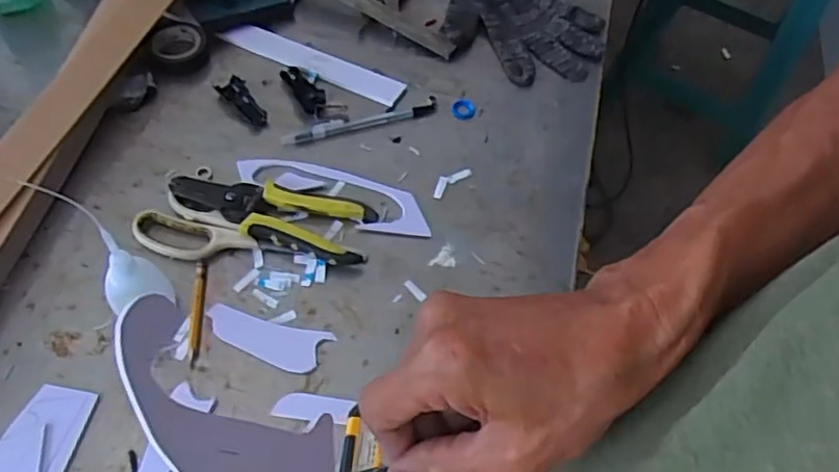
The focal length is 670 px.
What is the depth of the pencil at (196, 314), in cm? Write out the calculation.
Opposite edges: (202, 260), (191, 369)
Real span parallel to the image plane ≈ 8.6 cm
Span in the image = √((202 - 191)² + (369 - 260)²) = 110 px
Depth = focal length × real span / span in the image = 670 × 8.6 / 110 = 52.4 cm
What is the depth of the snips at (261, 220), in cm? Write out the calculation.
Opposite edges: (173, 200), (365, 256)
Real span parallel to the image plane ≈ 17.1 cm
Span in the image = √((365 - 173)² + (256 - 200)²) = 200 px
Depth = focal length × real span / span in the image = 670 × 17.1 / 200 = 57.3 cm
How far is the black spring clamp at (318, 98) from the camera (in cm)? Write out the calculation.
Opposite edges: (283, 69), (346, 120)
Real span parallel to the image plane ≈ 7.9 cm
Span in the image = √((346 - 283)² + (120 - 69)²) = 81 px
Depth = focal length × real span / span in the image = 670 × 7.9 / 81 = 65.3 cm
